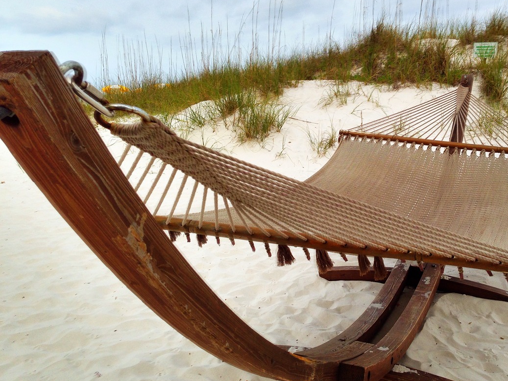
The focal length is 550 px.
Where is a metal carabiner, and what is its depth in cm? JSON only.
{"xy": [84, 87], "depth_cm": 77.7}
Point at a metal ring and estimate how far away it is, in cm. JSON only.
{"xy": [130, 110], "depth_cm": 83.5}
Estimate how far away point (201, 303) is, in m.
0.89
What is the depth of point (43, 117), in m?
0.69
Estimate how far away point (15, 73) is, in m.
0.67
